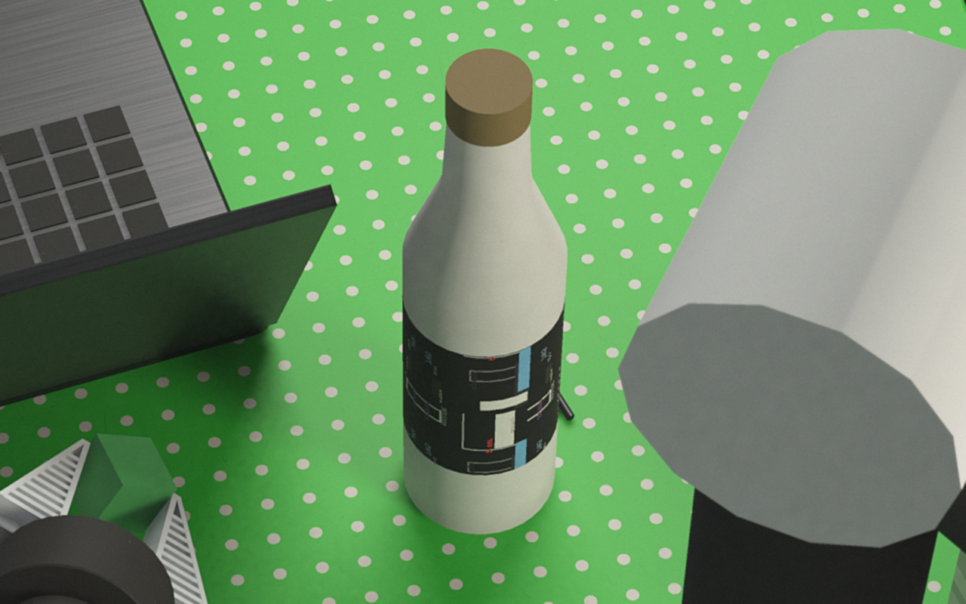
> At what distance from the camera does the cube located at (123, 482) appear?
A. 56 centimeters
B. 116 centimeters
B
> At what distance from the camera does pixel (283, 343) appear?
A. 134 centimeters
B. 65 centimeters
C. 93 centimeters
A
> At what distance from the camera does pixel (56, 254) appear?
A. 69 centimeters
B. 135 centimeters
B
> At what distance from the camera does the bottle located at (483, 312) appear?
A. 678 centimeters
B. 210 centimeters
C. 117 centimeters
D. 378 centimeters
C
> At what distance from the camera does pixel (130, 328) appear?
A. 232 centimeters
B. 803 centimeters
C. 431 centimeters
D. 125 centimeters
D
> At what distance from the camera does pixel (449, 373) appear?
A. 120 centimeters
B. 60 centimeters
A
